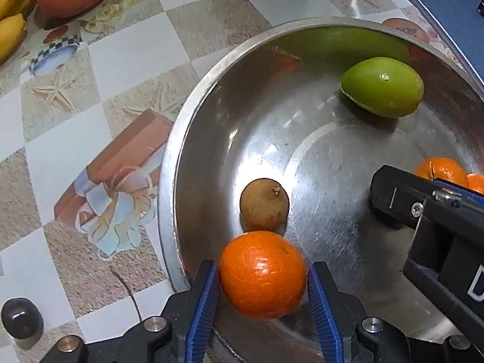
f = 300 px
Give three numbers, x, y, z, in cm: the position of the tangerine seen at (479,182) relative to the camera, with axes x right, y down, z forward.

[13.8, -0.5, 15.0]

